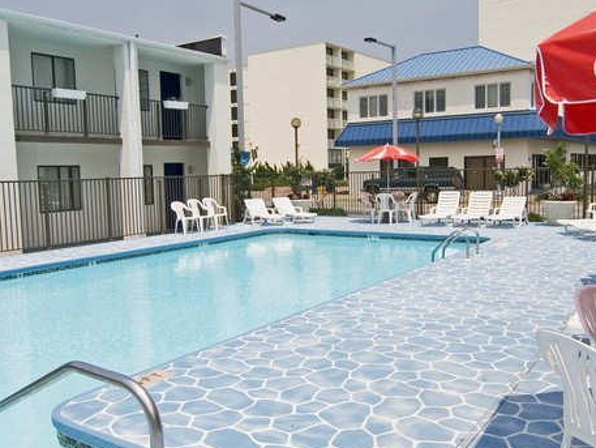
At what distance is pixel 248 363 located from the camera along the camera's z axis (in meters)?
6.06

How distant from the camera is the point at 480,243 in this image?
15.2 metres

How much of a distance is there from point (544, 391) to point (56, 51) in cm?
1728

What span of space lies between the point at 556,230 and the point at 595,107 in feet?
44.5

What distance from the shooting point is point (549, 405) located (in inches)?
186

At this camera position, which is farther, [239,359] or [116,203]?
[116,203]

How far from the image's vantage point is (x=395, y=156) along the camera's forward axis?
1911 centimetres

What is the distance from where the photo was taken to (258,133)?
6298 centimetres

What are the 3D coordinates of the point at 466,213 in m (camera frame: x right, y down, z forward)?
(5.00, -0.31, 18.63)

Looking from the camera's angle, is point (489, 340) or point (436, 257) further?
point (436, 257)

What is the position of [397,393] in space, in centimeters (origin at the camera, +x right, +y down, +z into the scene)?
(81, 138, 511)

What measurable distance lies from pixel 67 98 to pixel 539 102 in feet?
54.3

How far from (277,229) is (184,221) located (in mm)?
2851

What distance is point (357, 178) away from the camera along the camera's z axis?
42.7m

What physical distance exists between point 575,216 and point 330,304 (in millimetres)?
12813

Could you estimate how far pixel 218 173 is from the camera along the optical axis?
876 inches

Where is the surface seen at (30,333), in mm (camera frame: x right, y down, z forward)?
(-3763, 1544, 8951)

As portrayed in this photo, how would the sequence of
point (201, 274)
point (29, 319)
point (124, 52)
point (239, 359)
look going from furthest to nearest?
point (124, 52)
point (201, 274)
point (29, 319)
point (239, 359)

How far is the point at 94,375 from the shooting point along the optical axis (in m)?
2.84

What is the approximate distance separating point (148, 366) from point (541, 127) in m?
29.1

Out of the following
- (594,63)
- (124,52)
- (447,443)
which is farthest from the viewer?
(124,52)

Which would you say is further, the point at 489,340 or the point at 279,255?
the point at 279,255

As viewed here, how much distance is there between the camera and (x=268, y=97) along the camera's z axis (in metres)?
62.4
